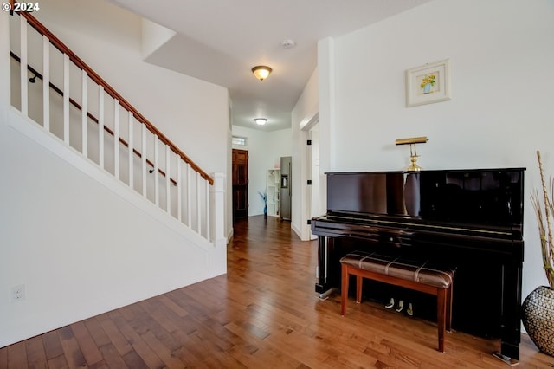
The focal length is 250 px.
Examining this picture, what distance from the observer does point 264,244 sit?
14.5 feet

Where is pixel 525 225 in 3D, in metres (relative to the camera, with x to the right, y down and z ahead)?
(1.80, 0.30, 1.79)

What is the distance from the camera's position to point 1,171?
5.83 ft

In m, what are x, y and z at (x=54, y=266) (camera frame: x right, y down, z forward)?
(-1.79, 0.66, 1.99)

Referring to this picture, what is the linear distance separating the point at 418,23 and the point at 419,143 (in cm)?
106

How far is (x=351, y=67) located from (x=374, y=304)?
7.82ft

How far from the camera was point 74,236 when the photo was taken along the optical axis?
2.08 meters

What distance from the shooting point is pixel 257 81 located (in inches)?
156

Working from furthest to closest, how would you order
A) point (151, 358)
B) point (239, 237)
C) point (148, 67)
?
point (239, 237) → point (148, 67) → point (151, 358)

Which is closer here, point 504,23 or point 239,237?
point 504,23

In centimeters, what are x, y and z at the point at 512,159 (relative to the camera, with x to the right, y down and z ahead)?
(174, -18, 183)

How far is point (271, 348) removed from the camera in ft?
5.62

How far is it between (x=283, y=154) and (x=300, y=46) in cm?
483

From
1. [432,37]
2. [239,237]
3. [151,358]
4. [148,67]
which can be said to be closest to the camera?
[151,358]

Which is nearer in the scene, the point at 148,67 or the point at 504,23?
the point at 504,23

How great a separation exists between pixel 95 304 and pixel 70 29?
3010 millimetres

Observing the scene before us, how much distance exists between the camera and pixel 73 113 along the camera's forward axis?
2.84 meters

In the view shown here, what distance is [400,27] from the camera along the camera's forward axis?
7.55 feet

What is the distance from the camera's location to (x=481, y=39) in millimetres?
1920

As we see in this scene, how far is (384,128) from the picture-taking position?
95.0 inches

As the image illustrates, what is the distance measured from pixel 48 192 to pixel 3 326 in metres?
0.99

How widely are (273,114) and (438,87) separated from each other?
13.7ft

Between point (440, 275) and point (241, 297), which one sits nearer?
point (440, 275)
